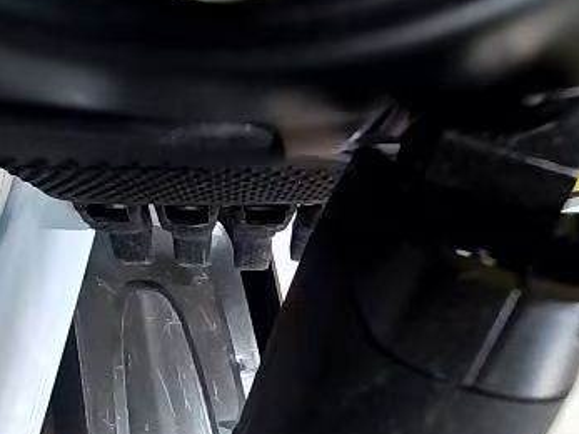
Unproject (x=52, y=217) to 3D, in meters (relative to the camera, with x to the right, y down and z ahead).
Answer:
(-0.097, 0.000, 0.199)

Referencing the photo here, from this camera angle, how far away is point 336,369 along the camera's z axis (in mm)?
68

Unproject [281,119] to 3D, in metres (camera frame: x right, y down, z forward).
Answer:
(-0.001, -0.011, 0.058)

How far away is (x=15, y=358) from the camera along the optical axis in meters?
0.181

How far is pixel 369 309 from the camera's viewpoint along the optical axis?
64mm

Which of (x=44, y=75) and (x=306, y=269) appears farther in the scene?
(x=306, y=269)

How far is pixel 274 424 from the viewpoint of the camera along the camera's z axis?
0.076 m

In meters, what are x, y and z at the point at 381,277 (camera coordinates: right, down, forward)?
(0.011, 0.008, 0.064)

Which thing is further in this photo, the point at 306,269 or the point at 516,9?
the point at 306,269

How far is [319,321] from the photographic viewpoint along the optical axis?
0.069m

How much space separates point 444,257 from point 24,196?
192mm

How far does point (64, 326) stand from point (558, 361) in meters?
0.185

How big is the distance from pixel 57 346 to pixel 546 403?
18.4 centimetres

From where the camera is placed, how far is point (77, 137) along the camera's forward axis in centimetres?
6.0

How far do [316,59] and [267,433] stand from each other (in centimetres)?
5.6

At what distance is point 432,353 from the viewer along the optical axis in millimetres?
62

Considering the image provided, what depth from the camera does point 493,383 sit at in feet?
0.203

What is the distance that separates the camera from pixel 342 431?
0.068 m

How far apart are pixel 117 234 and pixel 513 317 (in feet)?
0.385

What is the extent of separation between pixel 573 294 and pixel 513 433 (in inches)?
0.78
